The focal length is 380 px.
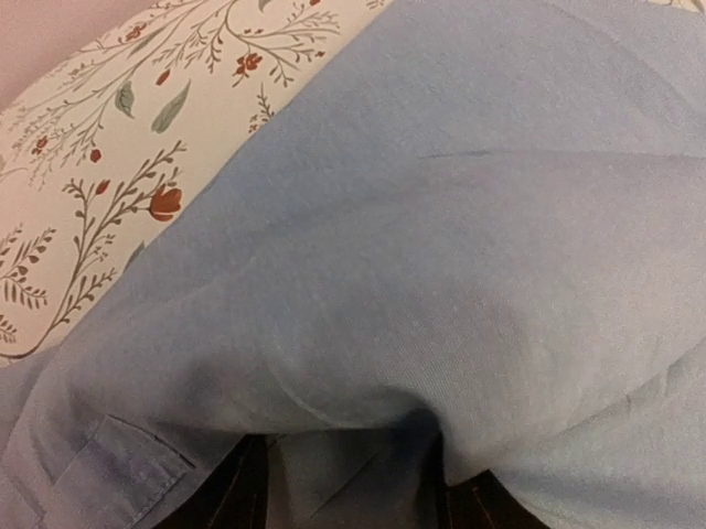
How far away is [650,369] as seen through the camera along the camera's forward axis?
0.288 feet

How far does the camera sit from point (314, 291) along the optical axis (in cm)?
10.6

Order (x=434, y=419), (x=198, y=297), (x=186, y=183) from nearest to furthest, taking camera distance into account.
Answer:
(x=434, y=419) → (x=198, y=297) → (x=186, y=183)

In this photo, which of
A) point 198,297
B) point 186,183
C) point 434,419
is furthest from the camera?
point 186,183

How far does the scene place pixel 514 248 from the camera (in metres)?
0.102

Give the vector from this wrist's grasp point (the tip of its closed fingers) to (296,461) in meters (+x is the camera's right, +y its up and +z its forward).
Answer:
(-0.016, -0.006, 0.002)

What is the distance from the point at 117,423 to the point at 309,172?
0.113 metres

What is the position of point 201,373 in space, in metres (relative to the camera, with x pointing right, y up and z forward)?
(-0.044, -0.034, 0.102)

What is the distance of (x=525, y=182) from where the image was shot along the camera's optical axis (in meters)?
0.111

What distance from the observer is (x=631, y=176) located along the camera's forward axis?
106 millimetres

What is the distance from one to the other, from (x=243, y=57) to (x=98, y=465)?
18.2cm

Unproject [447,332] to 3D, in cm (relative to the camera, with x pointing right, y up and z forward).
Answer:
(2.6, -1.9, 9.6)

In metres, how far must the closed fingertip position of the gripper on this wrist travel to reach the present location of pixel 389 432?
0.012

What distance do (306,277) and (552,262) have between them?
7.3 cm

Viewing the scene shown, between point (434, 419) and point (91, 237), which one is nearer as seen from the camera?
point (434, 419)

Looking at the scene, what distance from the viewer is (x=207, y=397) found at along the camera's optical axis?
101mm

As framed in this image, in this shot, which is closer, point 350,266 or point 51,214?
point 350,266

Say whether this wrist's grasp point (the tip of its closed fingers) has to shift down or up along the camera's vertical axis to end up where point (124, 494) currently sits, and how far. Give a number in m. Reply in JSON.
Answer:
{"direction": "down", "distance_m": 0.030}

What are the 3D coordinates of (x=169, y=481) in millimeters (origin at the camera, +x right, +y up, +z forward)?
(-59, -72, 98)

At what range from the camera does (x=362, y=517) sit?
0.089m

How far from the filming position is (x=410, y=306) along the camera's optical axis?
10.0 centimetres

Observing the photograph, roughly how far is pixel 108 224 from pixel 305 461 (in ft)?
0.401

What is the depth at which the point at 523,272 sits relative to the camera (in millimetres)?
99

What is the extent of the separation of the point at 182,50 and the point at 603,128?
203 mm

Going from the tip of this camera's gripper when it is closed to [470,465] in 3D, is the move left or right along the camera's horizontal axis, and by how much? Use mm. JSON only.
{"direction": "right", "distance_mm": 27}

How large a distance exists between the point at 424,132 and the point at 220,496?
12.4 centimetres

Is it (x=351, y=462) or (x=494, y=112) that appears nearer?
(x=351, y=462)
